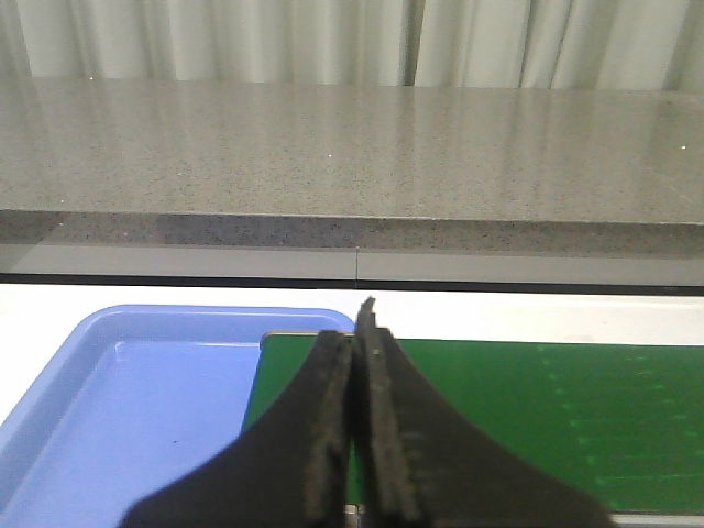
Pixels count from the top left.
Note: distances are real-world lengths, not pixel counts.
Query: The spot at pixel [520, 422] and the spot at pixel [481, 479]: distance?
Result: approximately 0.33 meters
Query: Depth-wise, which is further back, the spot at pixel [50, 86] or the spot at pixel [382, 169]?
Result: the spot at pixel [50, 86]
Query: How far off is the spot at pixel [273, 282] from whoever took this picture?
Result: approximately 0.63 meters
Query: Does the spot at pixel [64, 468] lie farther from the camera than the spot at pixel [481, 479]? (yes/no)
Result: yes
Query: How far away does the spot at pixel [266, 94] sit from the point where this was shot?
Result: approximately 1.06 meters
